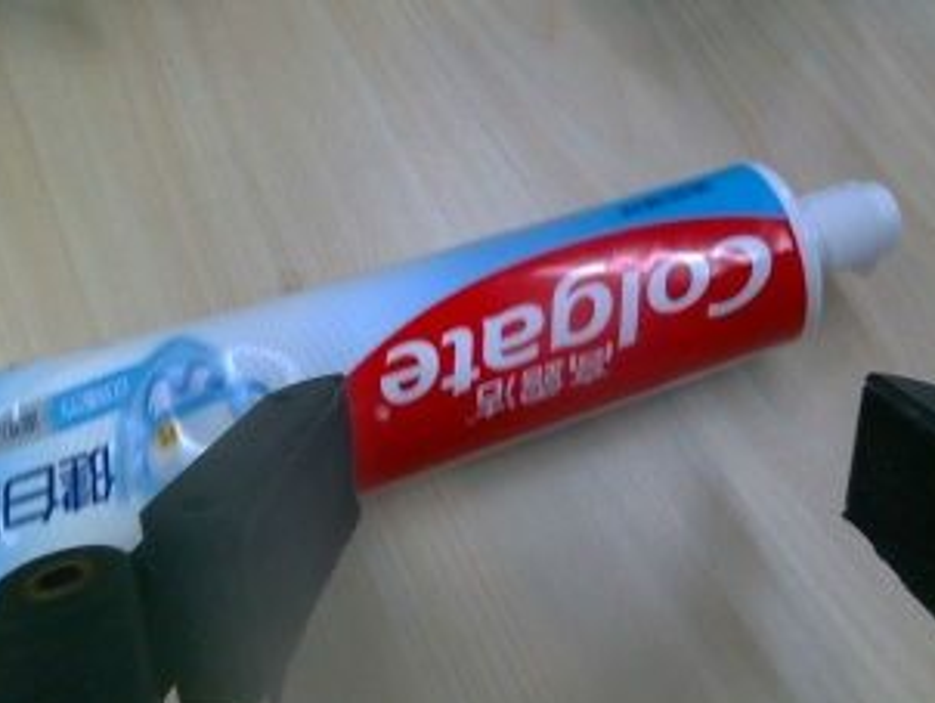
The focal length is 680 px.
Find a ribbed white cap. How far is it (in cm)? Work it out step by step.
Location: (849, 212)
Edges: (840, 184), (867, 266)
Size in pixels = √((867 − 840)² + (266 − 184)²) = 86 px
Physical size ≈ 1.8 cm
Distance from the camera = focal length × physical size ÷ size in pixels = 680 × 1.8 ÷ 86 = 14.2 cm
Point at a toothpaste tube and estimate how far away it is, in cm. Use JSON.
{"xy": [493, 339], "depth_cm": 11.8}
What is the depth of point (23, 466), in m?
0.11
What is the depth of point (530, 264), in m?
0.12
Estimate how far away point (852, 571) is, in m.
0.13
